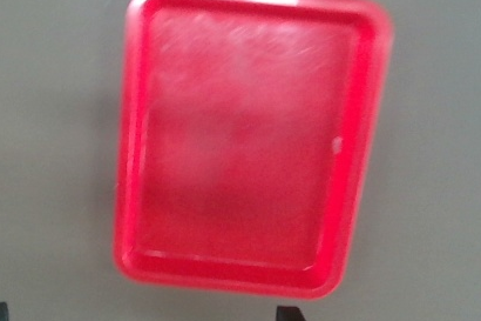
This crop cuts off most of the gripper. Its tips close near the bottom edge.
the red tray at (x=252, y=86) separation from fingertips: 37.1 cm.
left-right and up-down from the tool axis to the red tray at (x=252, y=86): Right 9.8 cm, then up 9.0 cm.
